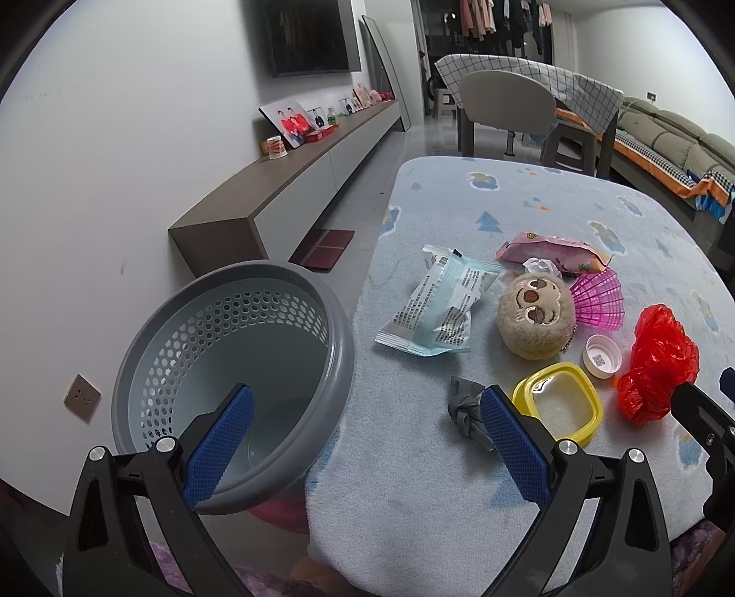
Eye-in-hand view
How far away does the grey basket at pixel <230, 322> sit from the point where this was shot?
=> 13 in
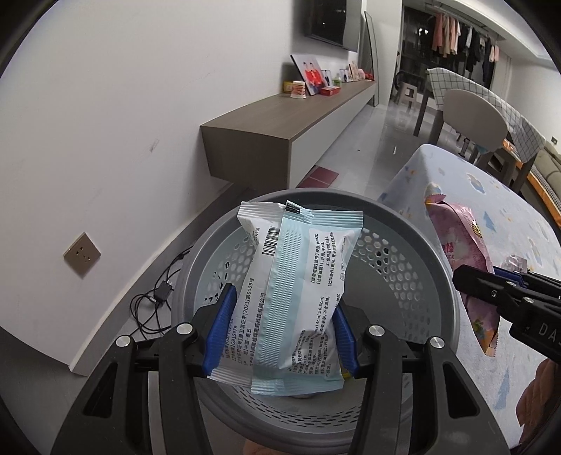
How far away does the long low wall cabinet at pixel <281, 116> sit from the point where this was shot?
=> 25 in
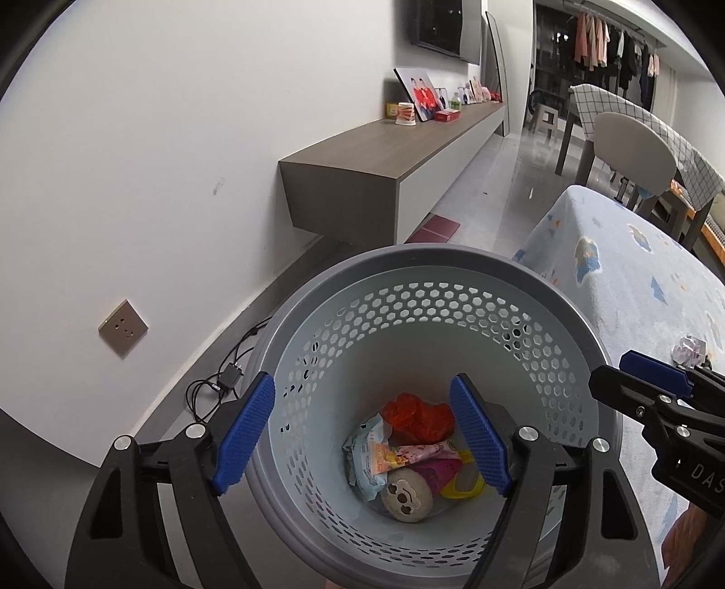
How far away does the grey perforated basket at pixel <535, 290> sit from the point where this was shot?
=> 8 in
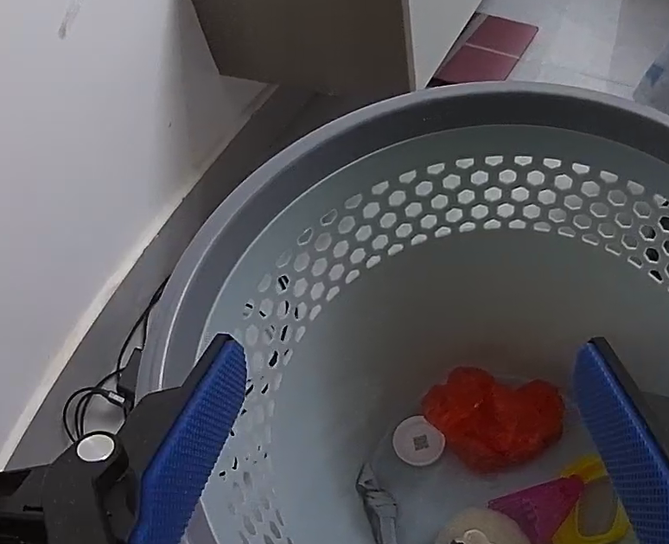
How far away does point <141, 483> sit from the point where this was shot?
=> 3 in
